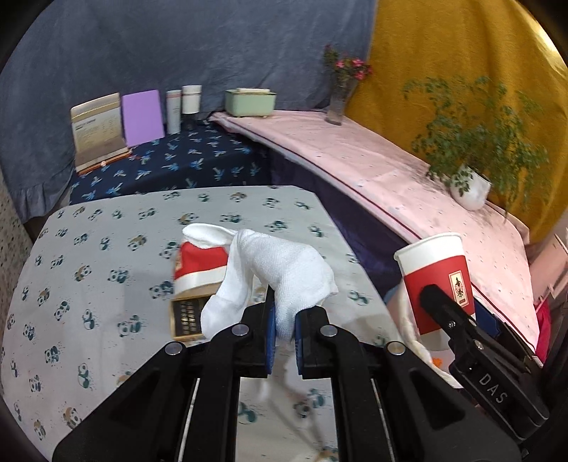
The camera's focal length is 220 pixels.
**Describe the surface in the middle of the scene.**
It is a table covered with a pale cloth that has a small repeating print.

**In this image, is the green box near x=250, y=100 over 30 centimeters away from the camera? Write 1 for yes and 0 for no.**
1

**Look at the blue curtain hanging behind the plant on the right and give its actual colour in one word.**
Yellow

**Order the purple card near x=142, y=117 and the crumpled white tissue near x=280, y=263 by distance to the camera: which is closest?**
the crumpled white tissue

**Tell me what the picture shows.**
A black gripper holds a crumpled white cloth or tissue over a patterned table, with containers, potted plants and other tables covered in cloth around it.

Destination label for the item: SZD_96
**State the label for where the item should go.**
The item should go to SZD_96.

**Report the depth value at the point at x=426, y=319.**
12.2 centimeters

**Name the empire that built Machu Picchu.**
The Inca Empire built Machu Picchu.

